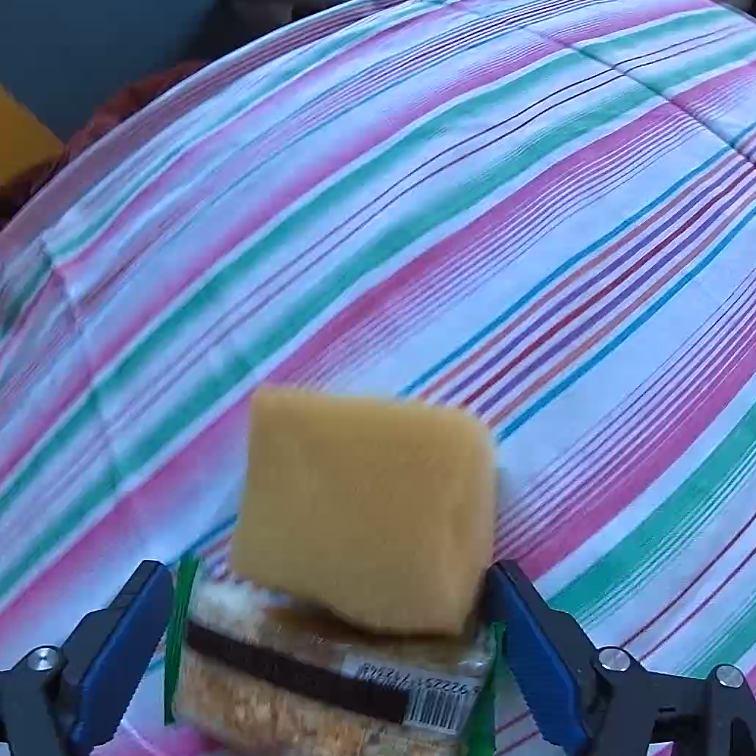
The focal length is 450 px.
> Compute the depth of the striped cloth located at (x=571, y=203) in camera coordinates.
135 mm.
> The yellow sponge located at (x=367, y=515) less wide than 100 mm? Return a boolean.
true
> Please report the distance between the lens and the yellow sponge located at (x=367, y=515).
I'd estimate 103 mm.
